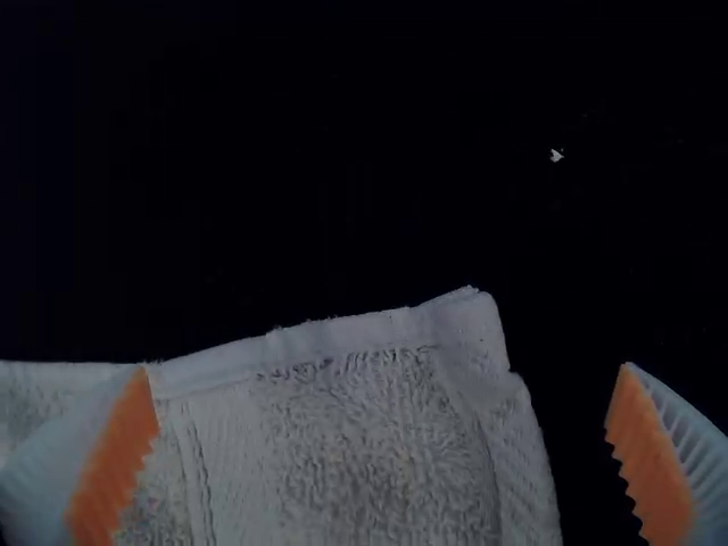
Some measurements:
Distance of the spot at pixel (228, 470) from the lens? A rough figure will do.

approximately 14cm

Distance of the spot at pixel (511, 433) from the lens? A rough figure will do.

approximately 11cm

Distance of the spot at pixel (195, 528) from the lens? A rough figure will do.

approximately 14cm

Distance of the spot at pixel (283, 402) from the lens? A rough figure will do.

approximately 13cm

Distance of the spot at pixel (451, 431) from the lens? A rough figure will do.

approximately 12cm

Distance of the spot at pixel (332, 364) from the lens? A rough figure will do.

approximately 13cm

